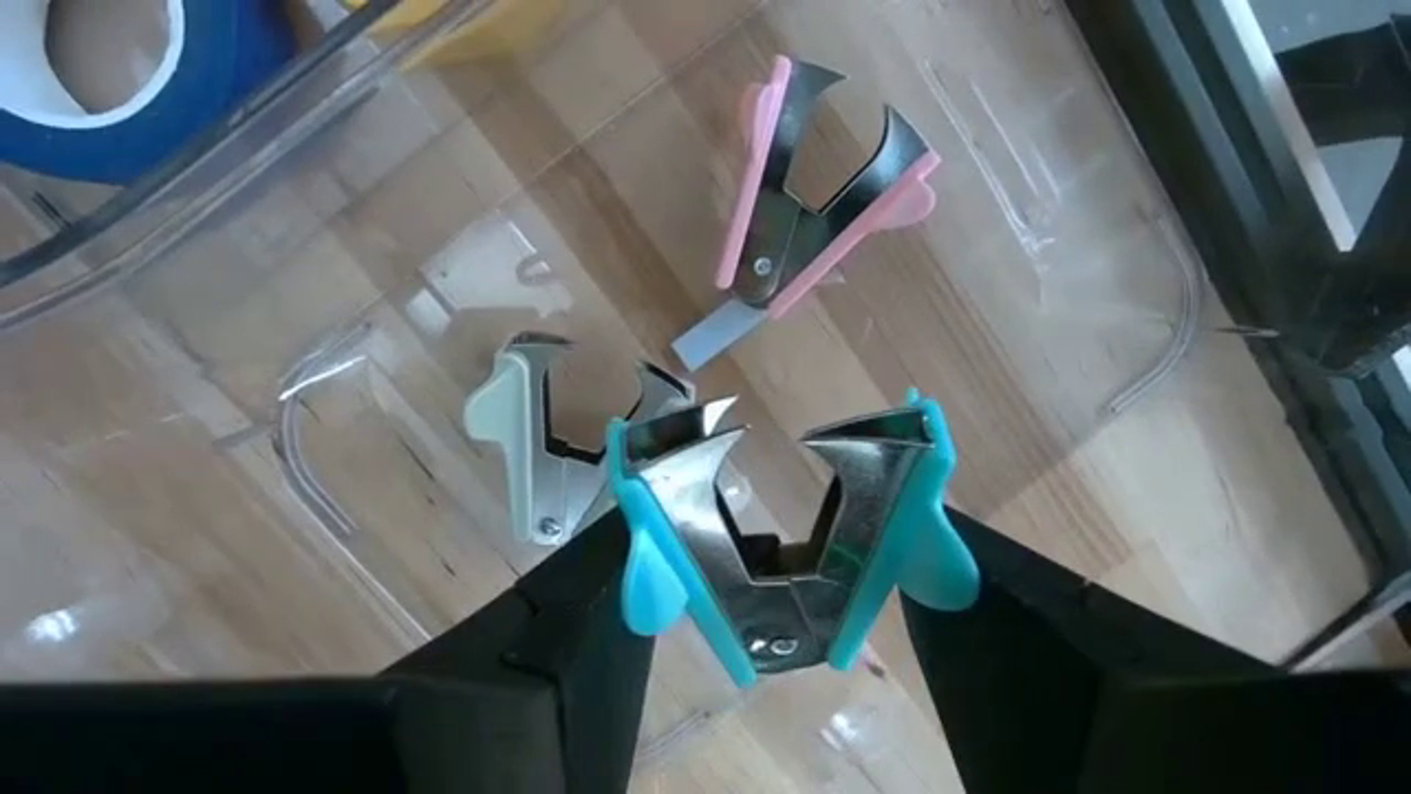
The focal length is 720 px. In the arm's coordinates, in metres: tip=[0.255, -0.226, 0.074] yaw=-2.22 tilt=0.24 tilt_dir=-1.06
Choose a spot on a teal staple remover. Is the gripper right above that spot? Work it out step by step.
Teal staple remover: pixel (781, 598)
Going straight down, the gripper lands at: (785, 517)
Offset right in the picture ≈ -0.004 m
Offset up in the picture ≈ -0.007 m
Picture right, in the arm's axes = (cos(yaw), sin(yaw)) = (cos(-2.22), sin(-2.22)) = (-0.605, -0.797)
Picture up, in the arm's axes = (-sin(yaw), cos(yaw)) = (0.797, -0.605)
Move = offset right × picture right + offset up × picture up = -0.004 × (-0.605, -0.797) + (-0.007) × (0.797, -0.605) = (-0.003, 0.007) m
New position = tip + move = (0.255, -0.226) + (-0.003, 0.007) = (0.252, -0.219) m
Distance to move = √((-0.003)² + 0.007²) = 0.008 m
Lined up (within 0.02 m)? 0.008 < 0.02, so yes
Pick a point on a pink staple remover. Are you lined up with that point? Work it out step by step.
Pink staple remover: pixel (790, 241)
Going straight down, the gripper lands at: (785, 517)
Offset right in the picture ≈ 0.014 m
Offset up in the picture ≈ 0.047 m
Picture right, in the arm's axes = (cos(yaw), sin(yaw)) = (cos(-2.22), sin(-2.22)) = (-0.605, -0.797)
Picture up, in the arm's axes = (-sin(yaw), cos(yaw)) = (0.797, -0.605)
Move = offset right × picture right + offset up × picture up = 0.014 × (-0.605, -0.797) + 0.047 × (0.797, -0.605) = (0.029, -0.040) m
New position = tip + move = (0.255, -0.226) + (0.029, -0.040) = (0.284, -0.266) m
Distance to move = √(0.029² + (-0.040)²) = 0.049 m
Lined up (within 0.02 m)? 0.049 ≥ 0.02, so no
